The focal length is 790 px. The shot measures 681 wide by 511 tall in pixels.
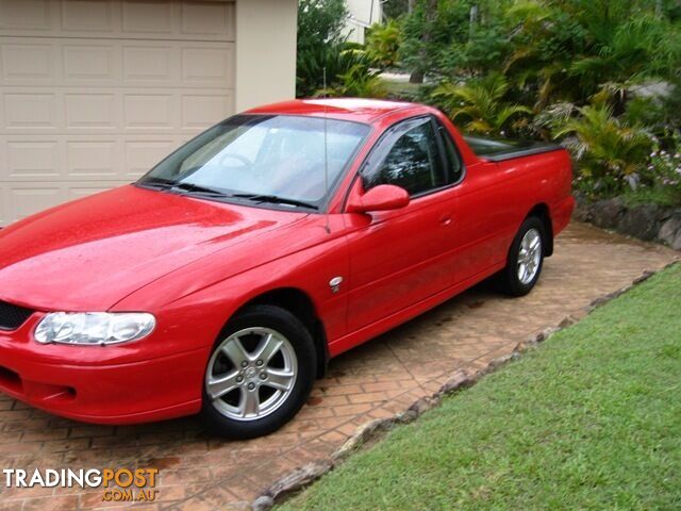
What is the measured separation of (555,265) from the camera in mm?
7902

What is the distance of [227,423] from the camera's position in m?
4.02

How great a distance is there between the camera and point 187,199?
4.82m

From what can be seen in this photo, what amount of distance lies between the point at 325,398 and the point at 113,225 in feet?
5.22

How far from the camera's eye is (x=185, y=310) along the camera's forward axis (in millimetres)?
3693

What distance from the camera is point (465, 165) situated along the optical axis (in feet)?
19.2

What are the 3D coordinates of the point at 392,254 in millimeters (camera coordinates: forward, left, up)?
(4902, -320, 3)

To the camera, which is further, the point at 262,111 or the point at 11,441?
the point at 262,111

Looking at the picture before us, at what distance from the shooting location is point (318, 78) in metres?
14.6

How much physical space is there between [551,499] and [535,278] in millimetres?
4164

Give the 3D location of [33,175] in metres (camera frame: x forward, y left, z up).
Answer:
(9.05, 3.51, 0.92)

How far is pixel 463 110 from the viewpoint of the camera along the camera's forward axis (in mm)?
12281

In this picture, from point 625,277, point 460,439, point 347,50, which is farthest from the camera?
point 347,50

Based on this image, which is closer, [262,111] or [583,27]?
[262,111]

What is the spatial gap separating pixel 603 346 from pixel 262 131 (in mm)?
2589

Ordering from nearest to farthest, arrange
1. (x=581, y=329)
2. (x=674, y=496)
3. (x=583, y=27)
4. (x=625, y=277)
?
(x=674, y=496) < (x=581, y=329) < (x=625, y=277) < (x=583, y=27)

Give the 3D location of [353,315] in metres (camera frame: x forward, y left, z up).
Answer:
(4.70, -0.08, -0.36)

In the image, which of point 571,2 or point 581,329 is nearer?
point 581,329

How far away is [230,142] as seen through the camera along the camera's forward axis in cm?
535

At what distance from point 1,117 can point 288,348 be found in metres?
6.20

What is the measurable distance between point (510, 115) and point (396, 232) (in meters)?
7.75

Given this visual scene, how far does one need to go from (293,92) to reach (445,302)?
420 cm

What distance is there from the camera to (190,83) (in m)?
9.39
